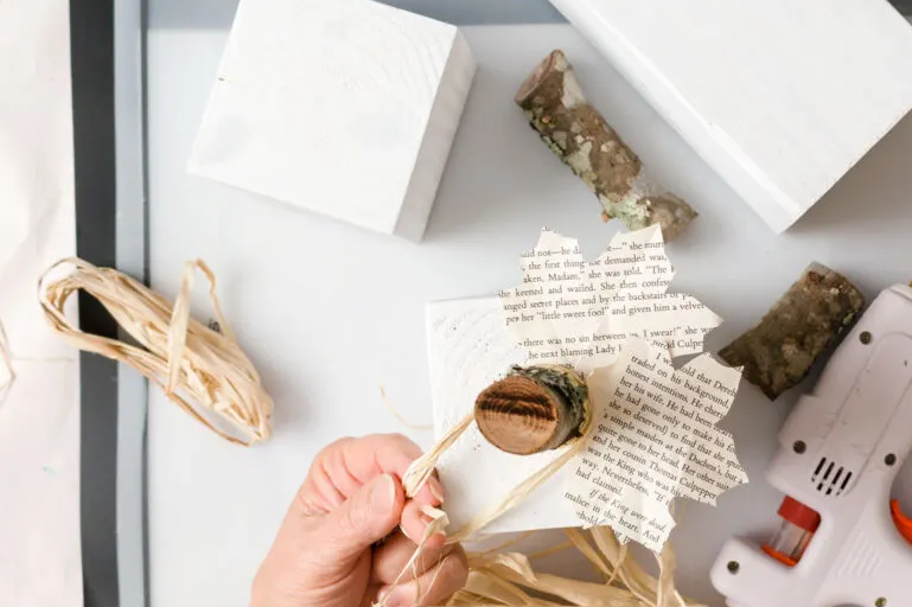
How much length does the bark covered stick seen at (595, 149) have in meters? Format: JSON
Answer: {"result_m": 0.087}
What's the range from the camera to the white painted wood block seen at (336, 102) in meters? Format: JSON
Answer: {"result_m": 0.477}
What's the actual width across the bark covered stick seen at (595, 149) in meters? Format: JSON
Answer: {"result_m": 0.023}
